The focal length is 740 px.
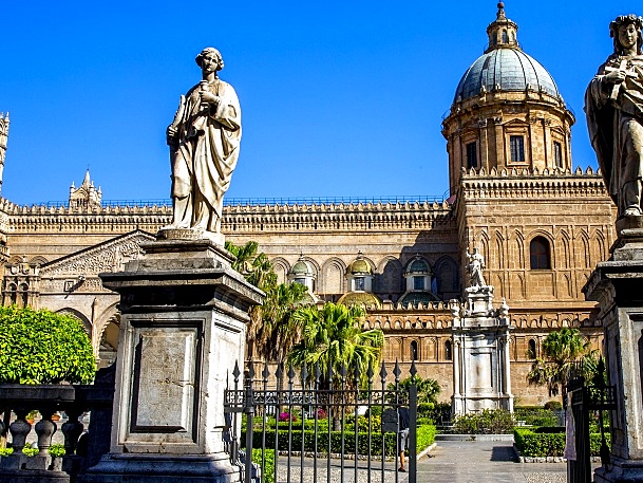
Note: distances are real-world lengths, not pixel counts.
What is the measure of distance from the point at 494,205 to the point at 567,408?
133ft

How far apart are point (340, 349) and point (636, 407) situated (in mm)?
20466

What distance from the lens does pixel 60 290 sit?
43702 millimetres

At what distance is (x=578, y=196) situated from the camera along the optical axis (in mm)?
44591

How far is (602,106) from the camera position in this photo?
5530 mm

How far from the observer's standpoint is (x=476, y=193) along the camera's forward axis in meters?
45.6

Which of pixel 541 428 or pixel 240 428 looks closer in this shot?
pixel 240 428

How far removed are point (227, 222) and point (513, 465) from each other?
123 feet

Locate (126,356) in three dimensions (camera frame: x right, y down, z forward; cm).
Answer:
(-146, 87, 574)

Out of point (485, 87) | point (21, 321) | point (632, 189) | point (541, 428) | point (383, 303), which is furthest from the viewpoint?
point (485, 87)

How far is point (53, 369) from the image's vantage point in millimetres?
25604

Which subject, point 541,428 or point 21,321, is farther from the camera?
point 21,321

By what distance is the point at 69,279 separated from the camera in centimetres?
4385

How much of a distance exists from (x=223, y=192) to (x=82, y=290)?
39631mm

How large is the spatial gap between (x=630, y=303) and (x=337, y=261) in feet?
152

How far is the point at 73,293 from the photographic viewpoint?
43.5 meters

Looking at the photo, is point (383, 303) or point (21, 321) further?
point (383, 303)

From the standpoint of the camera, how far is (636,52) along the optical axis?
18.2 feet

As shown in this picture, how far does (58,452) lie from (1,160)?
4987cm

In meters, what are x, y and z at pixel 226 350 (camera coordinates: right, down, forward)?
(-0.74, 0.86, 5.95)

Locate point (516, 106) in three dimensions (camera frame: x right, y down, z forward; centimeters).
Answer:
(1323, -916, 4903)

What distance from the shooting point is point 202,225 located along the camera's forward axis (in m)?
6.03

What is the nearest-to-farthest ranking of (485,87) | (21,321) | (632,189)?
1. (632,189)
2. (21,321)
3. (485,87)
